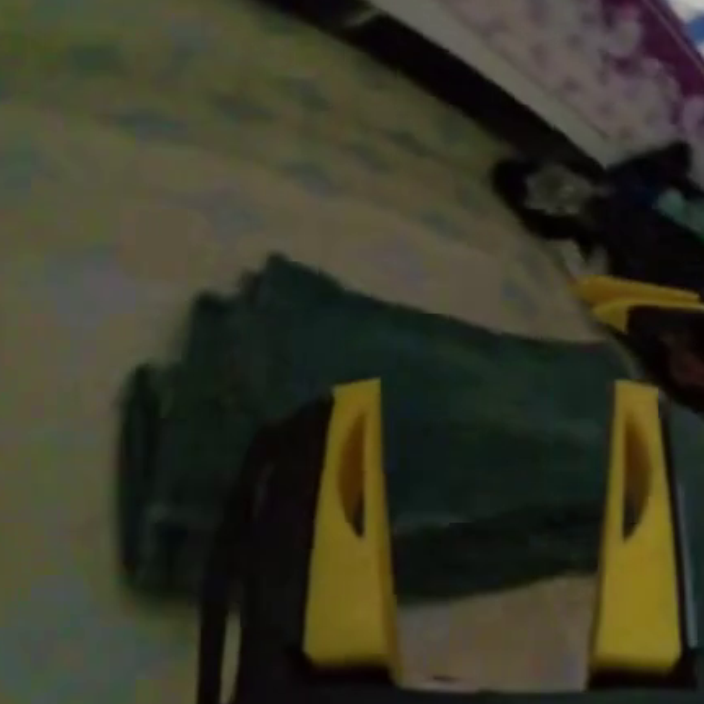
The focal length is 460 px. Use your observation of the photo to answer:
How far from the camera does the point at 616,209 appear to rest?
37.73 inches

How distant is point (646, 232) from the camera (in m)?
0.92

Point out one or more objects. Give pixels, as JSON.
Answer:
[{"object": "folded jeans", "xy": [453, 432]}]

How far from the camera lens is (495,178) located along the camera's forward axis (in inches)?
41.25

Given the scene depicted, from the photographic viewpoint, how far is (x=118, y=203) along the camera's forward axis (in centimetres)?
38.0

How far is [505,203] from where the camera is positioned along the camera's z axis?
987 mm

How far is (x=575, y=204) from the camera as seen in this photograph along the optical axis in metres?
0.99

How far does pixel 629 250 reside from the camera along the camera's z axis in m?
0.93
